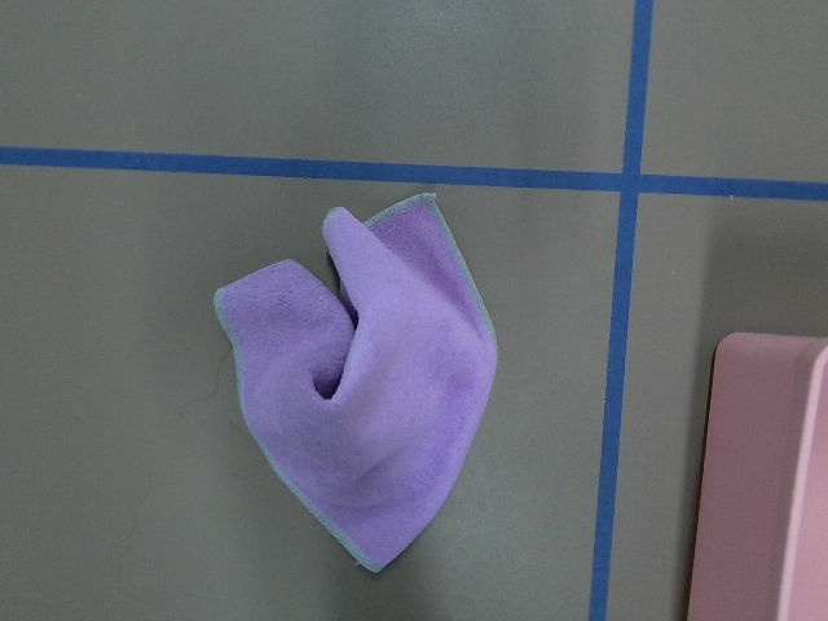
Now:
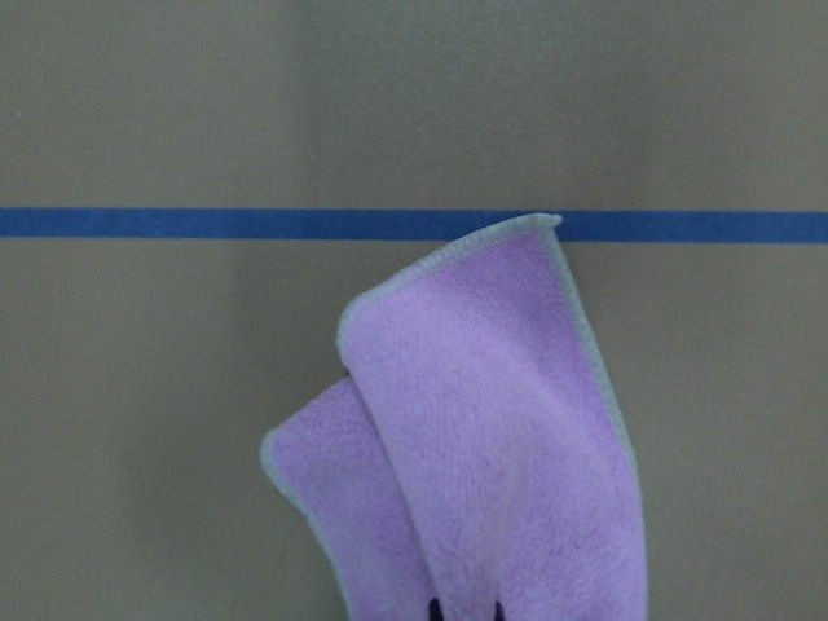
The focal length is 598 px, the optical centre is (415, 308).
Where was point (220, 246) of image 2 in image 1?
[192, 177]
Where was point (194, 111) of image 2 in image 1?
[182, 98]
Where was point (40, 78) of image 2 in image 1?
[93, 75]
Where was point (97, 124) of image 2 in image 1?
[124, 103]
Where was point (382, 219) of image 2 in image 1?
[288, 164]
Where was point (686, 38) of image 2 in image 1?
[460, 70]
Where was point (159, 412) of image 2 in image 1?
[147, 278]
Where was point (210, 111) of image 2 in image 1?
[191, 98]
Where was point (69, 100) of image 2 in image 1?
[108, 88]
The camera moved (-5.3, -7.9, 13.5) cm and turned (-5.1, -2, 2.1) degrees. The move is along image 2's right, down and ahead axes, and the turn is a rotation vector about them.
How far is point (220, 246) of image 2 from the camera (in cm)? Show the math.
In image 1: (192, 177)
Lens distortion: small
Without the rotation = (192, 177) rotated by (5.1, 2, -2.1) degrees = (205, 130)
Shift in y = 130 - 246 = -116 px
Pixels from centre = 130 - 308 = -178 px
Depth = (focal length * move down - pixels from centre * move ahead) / shift = (598 * (-7.9) - (-178) * 13.5) / (-116) = (-4724.2 - (-2403)) / (-116) = -2321.2 / (-116) = 20.0 cm
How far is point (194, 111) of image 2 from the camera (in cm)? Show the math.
In image 1: (182, 98)
Lens distortion: small
Without the rotation = (182, 98) rotated by (5.1, 2, -2.1) degrees = (189, 48)
Shift in y = 48 - 111 = -63 px
Pixels from centre = 48 - 308 = -260 px
Depth = (focal length * move down - pixels from centre * move ahead) / shift = (598 * (-7.9) - (-260) * 13.5) / (-63) = (-4724.2 - (-3510)) / (-63) = -1214.2 / (-63) = 19.3 cm
